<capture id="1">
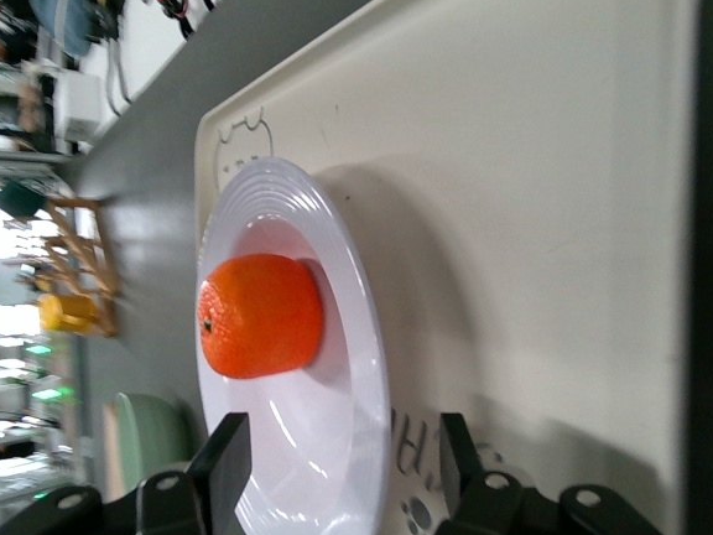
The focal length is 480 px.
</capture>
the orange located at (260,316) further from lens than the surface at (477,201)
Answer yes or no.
Yes.
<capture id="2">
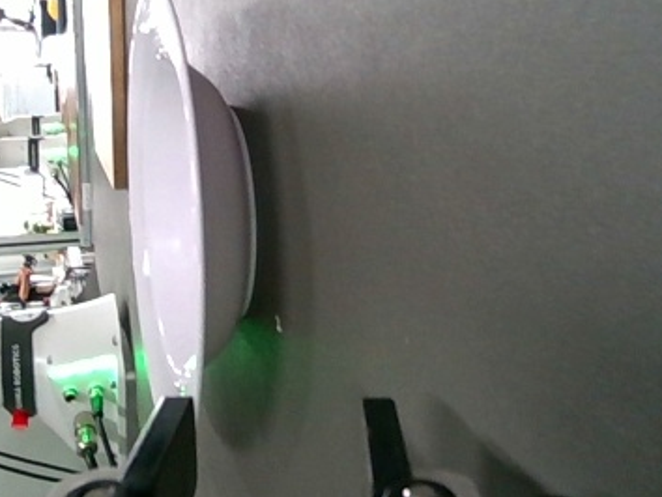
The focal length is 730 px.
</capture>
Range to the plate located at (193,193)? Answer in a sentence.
From the look of it, the plate located at (193,193) is 24.2 centimetres from the camera.
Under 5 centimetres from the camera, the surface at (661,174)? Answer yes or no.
No.
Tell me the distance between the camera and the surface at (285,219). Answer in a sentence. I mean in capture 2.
From the lens, the surface at (285,219) is about 26.8 centimetres away.
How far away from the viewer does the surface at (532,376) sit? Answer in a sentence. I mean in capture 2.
The surface at (532,376) lies at roughly 13.8 centimetres from the camera.
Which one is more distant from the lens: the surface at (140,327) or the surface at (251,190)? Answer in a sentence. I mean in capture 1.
Between the surface at (140,327) and the surface at (251,190), the greater distance from the camera belongs to the surface at (140,327).
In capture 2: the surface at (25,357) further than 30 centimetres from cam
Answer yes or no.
Yes.
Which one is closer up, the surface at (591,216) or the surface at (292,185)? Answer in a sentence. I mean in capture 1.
Weighing the surface at (591,216) against the surface at (292,185) for camera distance, the nearer is the surface at (591,216).
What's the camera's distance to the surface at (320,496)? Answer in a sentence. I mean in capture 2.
From the look of it, the surface at (320,496) is 25.1 centimetres from the camera.
